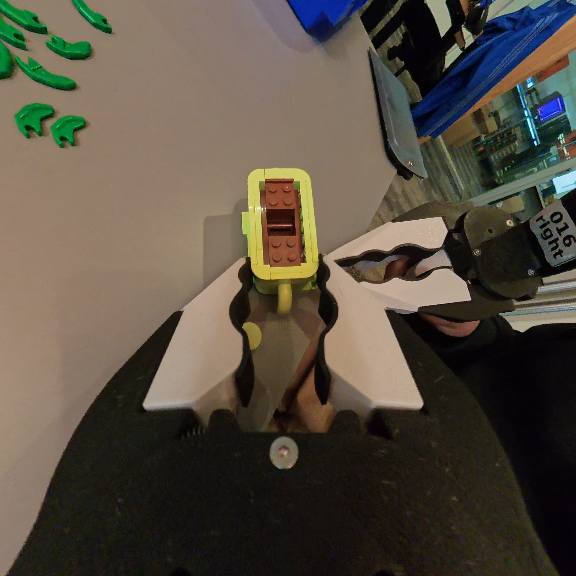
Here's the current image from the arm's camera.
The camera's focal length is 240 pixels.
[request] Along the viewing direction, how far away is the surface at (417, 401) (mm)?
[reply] 64 mm
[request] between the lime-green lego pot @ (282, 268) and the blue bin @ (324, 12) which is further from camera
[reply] the blue bin
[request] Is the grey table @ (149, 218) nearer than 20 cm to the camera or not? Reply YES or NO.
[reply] YES
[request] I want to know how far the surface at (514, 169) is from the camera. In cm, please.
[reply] 419.2 cm
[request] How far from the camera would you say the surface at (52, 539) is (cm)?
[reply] 4.2 cm
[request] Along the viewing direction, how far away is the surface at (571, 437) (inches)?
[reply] 7.1 in
